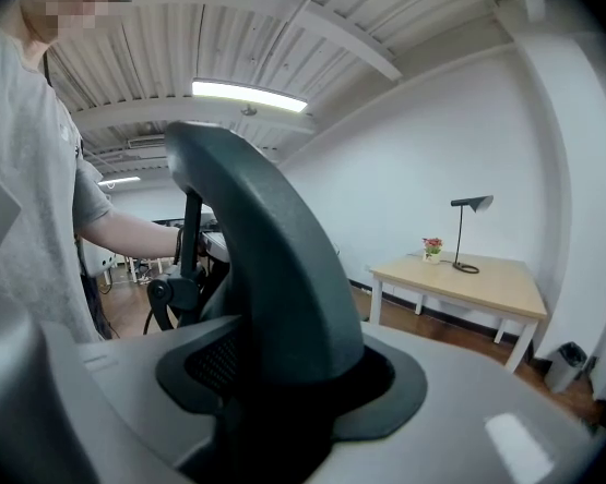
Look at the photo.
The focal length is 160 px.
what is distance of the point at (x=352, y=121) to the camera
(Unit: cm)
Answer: ~198.2 centimetres
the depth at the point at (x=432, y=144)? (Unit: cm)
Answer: ~125.7 centimetres
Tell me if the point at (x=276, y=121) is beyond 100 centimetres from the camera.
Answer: Yep
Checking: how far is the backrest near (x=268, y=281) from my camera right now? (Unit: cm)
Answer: ~6.5 centimetres
